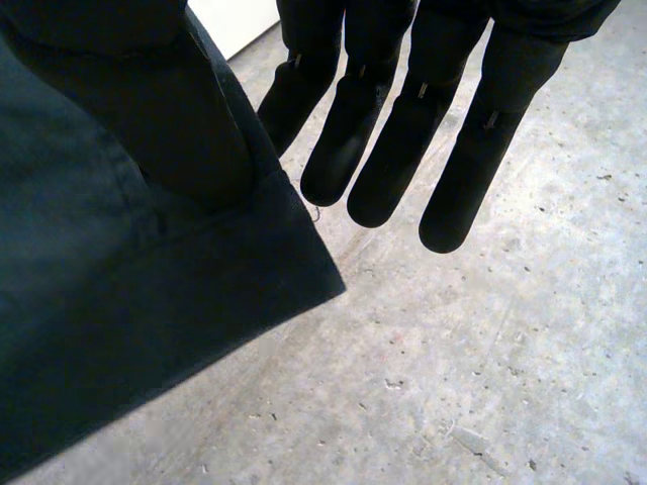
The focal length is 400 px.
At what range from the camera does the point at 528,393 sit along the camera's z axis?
0.56m

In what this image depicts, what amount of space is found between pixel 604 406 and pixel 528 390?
0.315 ft

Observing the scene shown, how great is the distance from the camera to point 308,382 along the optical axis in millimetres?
598

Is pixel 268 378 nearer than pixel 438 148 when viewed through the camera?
Yes

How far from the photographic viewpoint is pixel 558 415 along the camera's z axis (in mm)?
540

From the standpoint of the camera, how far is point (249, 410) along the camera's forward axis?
22.88 inches

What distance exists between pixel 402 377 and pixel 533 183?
455 mm

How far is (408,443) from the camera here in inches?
21.33

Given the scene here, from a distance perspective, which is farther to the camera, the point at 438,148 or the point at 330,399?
the point at 438,148

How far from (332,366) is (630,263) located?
0.52 metres

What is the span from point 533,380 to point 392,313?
220 millimetres

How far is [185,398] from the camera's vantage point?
0.60m

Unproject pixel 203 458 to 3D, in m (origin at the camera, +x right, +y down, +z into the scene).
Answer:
(-0.163, 0.307, 0.553)

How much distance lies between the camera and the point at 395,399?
1.883 feet

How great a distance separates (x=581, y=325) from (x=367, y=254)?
0.35 meters

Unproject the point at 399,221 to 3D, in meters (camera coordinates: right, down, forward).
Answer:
(0.148, -0.032, 0.739)

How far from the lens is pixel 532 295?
63.9 cm

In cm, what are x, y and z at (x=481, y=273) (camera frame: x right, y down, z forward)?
(27.2, 5.7, 66.8)

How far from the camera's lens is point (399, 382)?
58.7cm

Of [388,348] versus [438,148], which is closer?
[388,348]

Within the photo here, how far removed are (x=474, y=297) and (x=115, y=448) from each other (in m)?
0.59
